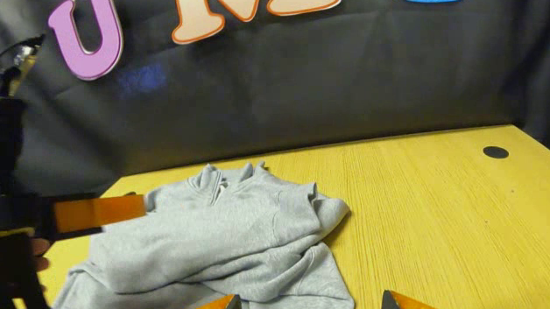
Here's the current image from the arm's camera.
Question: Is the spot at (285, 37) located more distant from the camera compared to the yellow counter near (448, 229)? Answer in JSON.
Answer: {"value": true}

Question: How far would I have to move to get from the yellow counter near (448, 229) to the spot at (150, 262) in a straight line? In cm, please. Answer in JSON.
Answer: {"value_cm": 42.0}

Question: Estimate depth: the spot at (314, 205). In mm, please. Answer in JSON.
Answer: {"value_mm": 372}

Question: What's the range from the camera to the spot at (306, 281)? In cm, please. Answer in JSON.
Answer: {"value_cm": 28.3}

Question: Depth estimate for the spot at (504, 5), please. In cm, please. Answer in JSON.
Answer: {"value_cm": 41.2}

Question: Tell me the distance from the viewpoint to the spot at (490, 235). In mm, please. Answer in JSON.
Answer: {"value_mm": 270}

